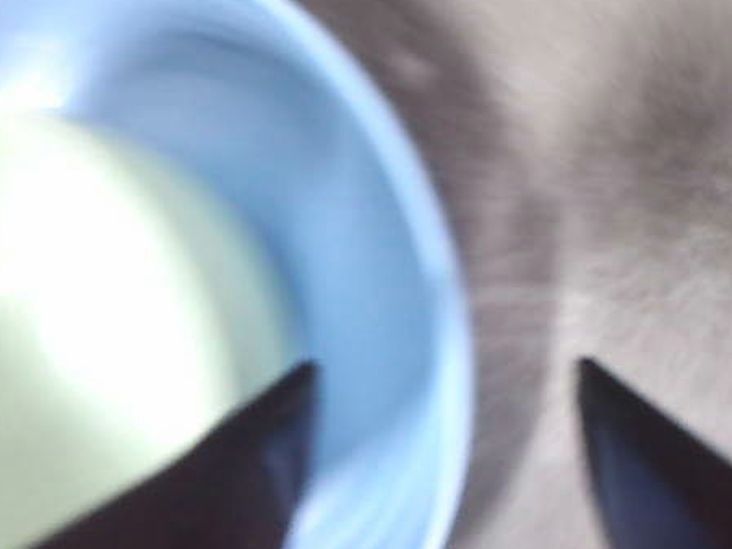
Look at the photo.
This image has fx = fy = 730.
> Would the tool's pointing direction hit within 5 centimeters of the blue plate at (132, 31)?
No
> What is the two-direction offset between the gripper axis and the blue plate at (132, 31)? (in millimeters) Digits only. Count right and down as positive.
[-83, -45]
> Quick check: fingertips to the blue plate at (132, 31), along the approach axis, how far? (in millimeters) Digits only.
94
